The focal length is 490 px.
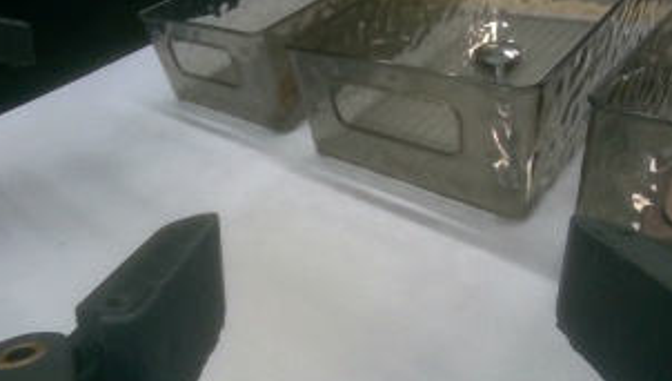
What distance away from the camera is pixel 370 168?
0.300m

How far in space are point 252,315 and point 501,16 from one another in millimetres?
366

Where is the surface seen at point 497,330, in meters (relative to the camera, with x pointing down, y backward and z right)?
(0.060, -0.202, 0.069)

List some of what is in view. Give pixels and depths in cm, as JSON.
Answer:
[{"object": "metal spoon", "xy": [492, 56], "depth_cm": 38.2}]

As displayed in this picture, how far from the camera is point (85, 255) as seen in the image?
29.3cm

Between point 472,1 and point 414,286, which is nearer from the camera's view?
point 414,286

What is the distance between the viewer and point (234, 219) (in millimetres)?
294

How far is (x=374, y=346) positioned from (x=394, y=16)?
0.248 m

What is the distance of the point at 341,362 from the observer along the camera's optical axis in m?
0.203

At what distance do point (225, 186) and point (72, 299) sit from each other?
0.111m

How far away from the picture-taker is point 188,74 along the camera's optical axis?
0.399 meters

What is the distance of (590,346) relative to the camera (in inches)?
3.33

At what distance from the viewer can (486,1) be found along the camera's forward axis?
1.478 ft

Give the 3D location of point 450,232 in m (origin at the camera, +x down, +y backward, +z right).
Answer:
(0.022, -0.252, 0.060)

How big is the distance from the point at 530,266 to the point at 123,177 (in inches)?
11.17

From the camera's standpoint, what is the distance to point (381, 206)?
10.93 inches

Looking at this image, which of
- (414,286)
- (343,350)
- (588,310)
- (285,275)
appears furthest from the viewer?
(285,275)

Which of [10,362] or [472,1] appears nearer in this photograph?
[10,362]
